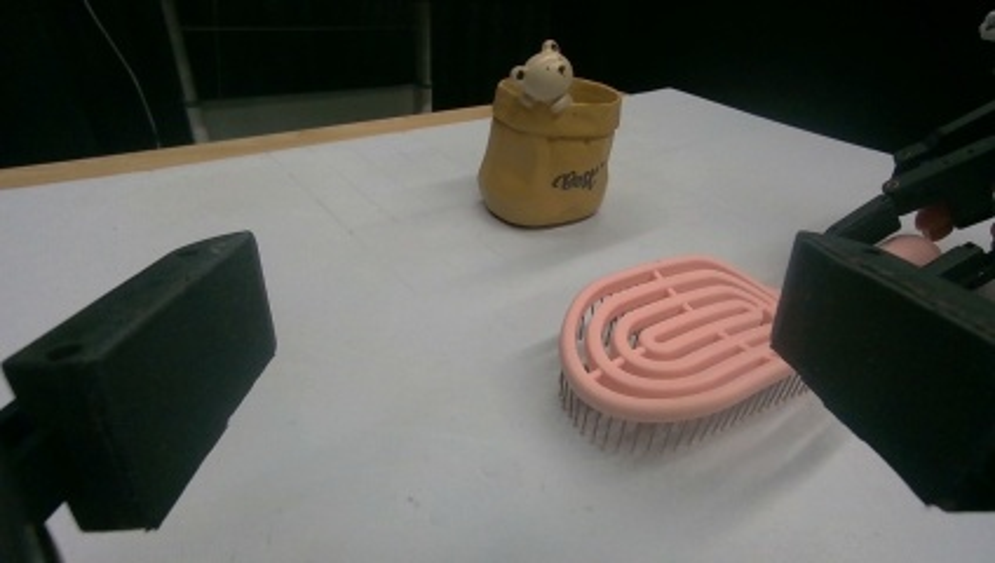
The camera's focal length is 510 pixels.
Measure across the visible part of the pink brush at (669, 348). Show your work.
Physical size ≈ 7.3 cm
Edges: (645, 266), (697, 439)
Size in the image = √((697 − 645)² + (439 − 266)²) = 181 px
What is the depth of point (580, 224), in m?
0.335
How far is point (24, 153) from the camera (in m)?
1.301
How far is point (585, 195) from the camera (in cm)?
32.0
